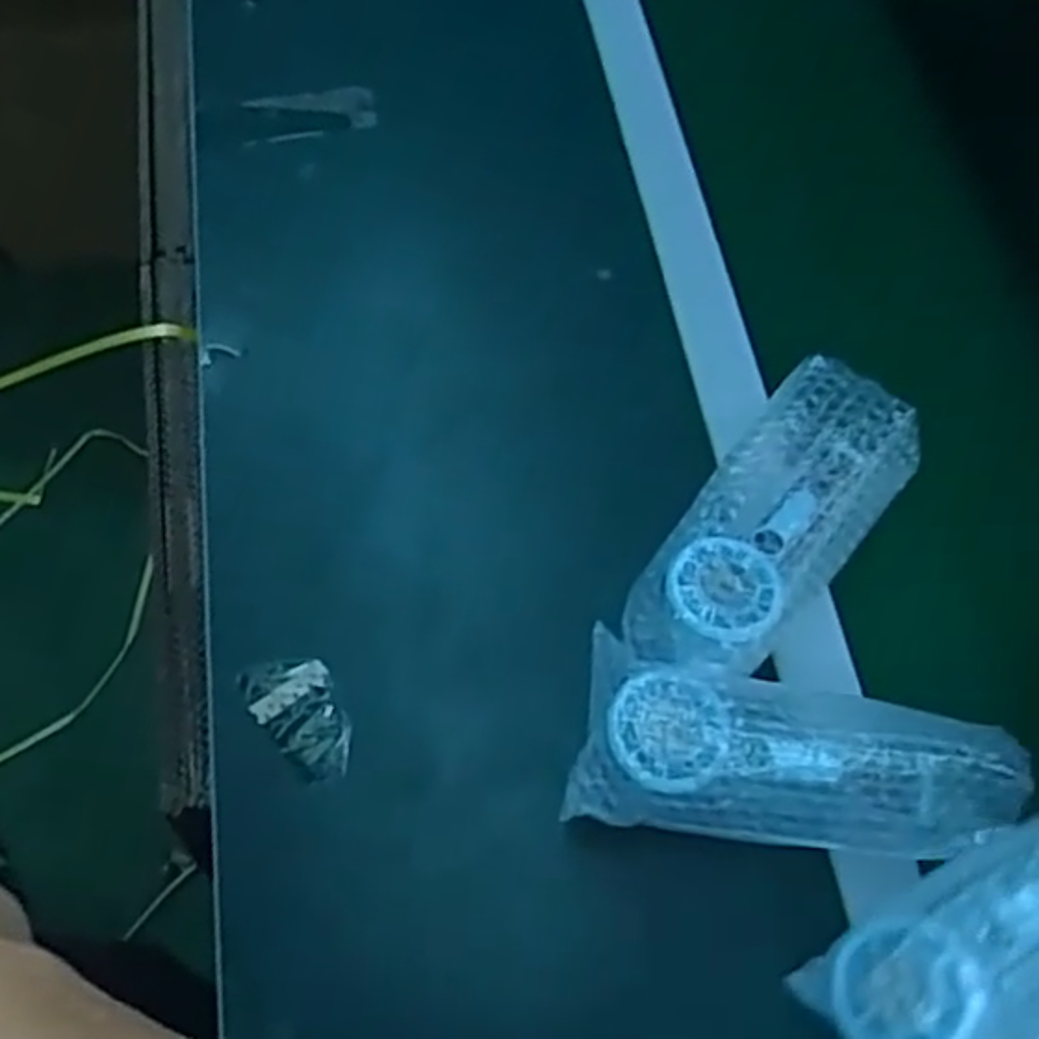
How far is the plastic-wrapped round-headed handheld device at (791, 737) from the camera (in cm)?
49.3
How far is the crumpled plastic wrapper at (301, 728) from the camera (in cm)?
56.7
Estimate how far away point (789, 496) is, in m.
0.541
